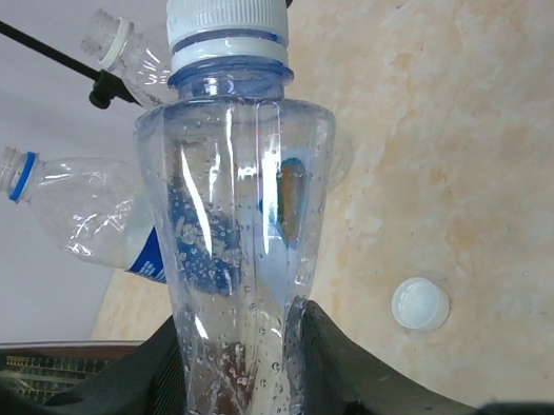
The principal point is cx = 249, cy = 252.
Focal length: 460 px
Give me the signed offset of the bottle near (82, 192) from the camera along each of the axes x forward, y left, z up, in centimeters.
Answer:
26.3, 9.7, 3.5
